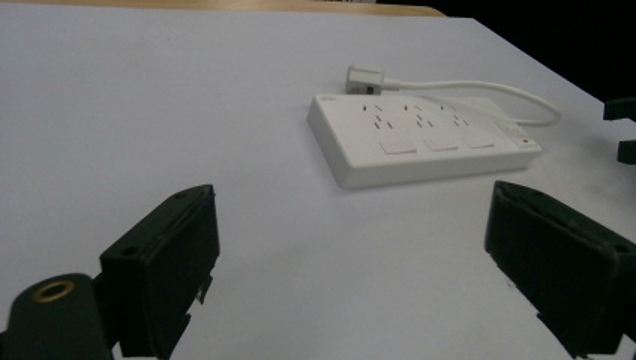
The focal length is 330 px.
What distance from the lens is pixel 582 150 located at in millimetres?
384

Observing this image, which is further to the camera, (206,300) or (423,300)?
(423,300)

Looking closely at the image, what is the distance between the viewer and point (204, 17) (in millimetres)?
379

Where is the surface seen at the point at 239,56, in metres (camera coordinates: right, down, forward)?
(-0.082, -0.129, 0.338)

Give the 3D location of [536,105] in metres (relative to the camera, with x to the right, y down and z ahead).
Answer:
(0.294, -0.101, 0.436)

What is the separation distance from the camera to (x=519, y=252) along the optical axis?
0.261 feet

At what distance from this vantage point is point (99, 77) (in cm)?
26.5

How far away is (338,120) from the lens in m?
0.260

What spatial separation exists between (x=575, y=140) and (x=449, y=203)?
258mm

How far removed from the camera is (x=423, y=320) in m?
0.190

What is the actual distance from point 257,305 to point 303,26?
371 millimetres

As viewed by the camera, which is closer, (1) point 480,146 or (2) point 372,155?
(2) point 372,155

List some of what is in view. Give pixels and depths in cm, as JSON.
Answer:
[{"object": "power strip", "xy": [420, 138], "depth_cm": 27.1}]

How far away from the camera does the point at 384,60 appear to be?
416 mm

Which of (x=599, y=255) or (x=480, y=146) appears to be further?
(x=480, y=146)

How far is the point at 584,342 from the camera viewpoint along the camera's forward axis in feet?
0.213

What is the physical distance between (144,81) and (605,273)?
31.0 centimetres

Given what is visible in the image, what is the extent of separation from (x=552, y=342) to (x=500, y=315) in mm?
34
